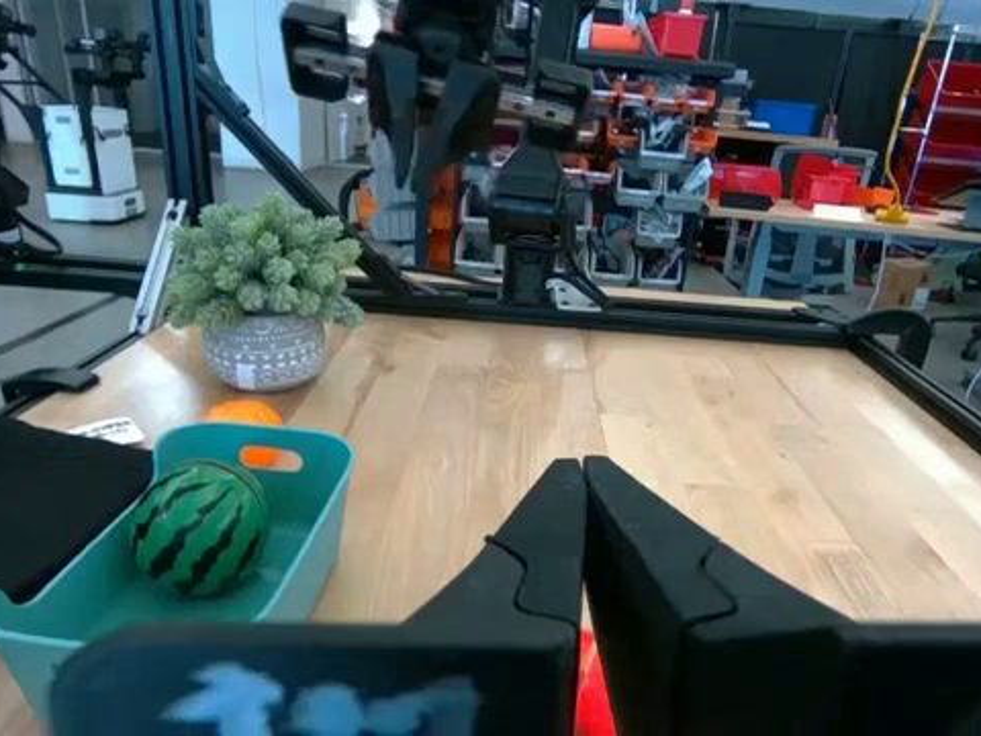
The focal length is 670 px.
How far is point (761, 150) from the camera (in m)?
3.064
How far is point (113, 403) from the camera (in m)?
0.478
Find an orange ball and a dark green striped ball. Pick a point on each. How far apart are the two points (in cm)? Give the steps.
Orange ball: pixel (250, 407), depth ≈ 41.8 cm
Dark green striped ball: pixel (199, 520), depth ≈ 28.5 cm
Offset across the image ≈ 5.1 cm
Depth offset = 41.8 - 28.5 = 13.3 cm
Total distance = sqrt(offset across the image^2 + depth offset^2) = sqrt(5.1^2 + 13.3^2) = 14.2 cm
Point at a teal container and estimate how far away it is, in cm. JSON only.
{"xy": [99, 595], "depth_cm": 28.3}
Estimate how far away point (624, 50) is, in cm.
199.4
